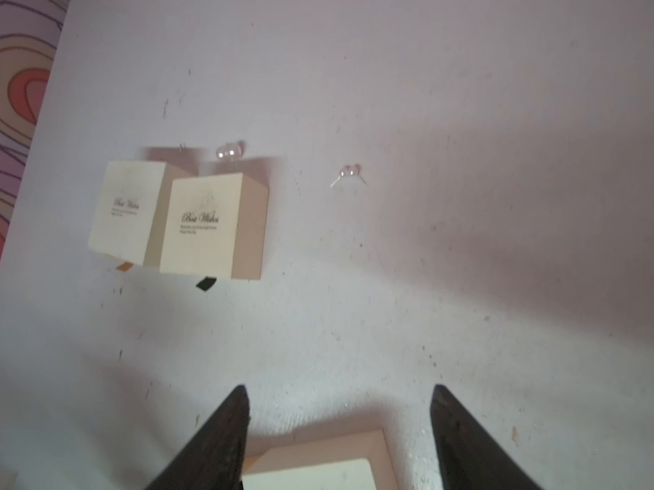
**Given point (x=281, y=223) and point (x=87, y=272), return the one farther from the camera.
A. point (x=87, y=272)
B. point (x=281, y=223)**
A.

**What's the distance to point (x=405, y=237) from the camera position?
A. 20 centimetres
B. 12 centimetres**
A.

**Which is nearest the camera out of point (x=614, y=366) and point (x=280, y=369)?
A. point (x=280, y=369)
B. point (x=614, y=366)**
B.

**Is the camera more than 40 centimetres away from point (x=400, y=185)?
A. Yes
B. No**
B.

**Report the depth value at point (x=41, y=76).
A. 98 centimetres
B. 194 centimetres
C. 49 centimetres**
C.

